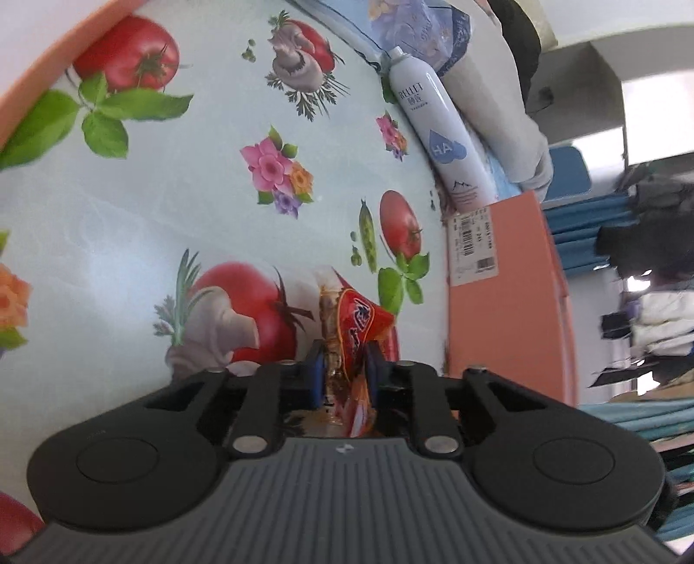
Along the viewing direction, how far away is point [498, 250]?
about 32.1 centimeters

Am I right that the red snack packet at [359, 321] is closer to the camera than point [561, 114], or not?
yes

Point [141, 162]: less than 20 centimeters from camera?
yes

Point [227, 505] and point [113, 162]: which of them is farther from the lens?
point [113, 162]

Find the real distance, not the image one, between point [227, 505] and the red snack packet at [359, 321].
about 11.1 centimeters

